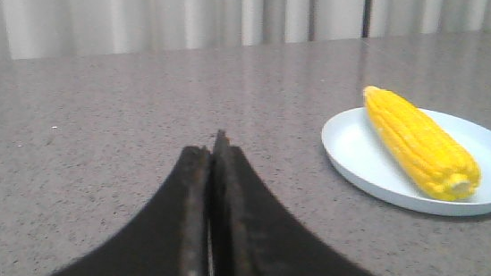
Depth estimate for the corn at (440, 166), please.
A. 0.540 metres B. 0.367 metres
B
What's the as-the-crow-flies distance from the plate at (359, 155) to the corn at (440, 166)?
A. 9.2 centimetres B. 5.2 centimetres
A
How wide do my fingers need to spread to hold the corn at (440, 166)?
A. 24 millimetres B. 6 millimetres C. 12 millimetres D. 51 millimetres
D
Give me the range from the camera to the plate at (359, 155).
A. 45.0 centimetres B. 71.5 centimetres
A
